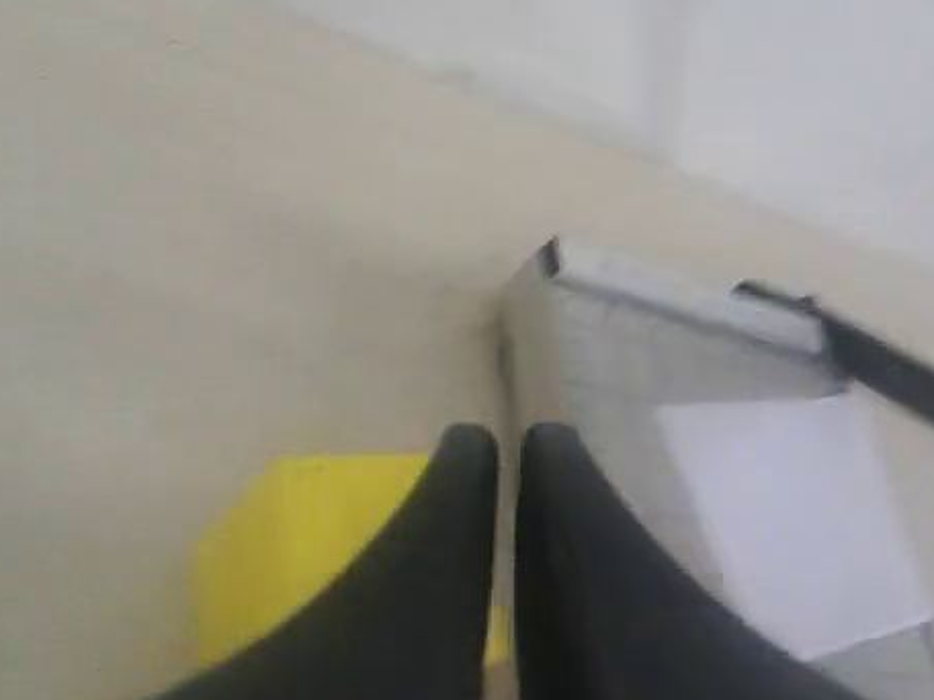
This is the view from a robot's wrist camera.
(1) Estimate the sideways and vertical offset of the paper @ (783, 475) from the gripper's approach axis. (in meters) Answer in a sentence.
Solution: The in-plane displacement from the gripper axis to the paper @ (783, 475) amounts to 0.109 meters right and 0.162 meters down.
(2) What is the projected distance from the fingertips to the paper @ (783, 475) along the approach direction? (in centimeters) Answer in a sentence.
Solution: Moving straight along its axis, the tool tip reaches the level of the paper @ (783, 475) after 27.0 centimeters.
